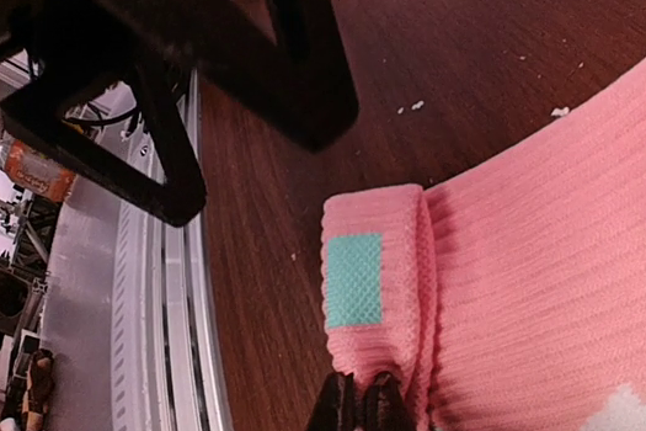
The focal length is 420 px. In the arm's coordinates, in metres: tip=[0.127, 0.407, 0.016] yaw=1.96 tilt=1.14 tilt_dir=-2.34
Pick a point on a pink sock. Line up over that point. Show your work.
Pink sock: at (546, 297)
Spot straight below the gripper: (390, 390)
Offset right in the image ≈ 0.046 m
Offset up in the image ≈ 0.015 m
Image right, in the arm's axes = (cos(yaw), sin(yaw)) = (cos(1.96), sin(1.96)) = (-0.379, 0.925)
Image up, in the arm's axes = (-sin(yaw), cos(yaw)) = (-0.925, -0.379)
Move = offset right × image right + offset up × image up = 0.046 × (-0.379, 0.925) + 0.015 × (-0.925, -0.379) = (-0.031, 0.037) m
Goal = tip + move = (0.127, 0.407) + (-0.031, 0.037) = (0.096, 0.444) m
Length of the move = √((-0.031)² + 0.037²) = 0.048 m
Already lined up (within 0.02 m)? 0.048 ≥ 0.02, so no
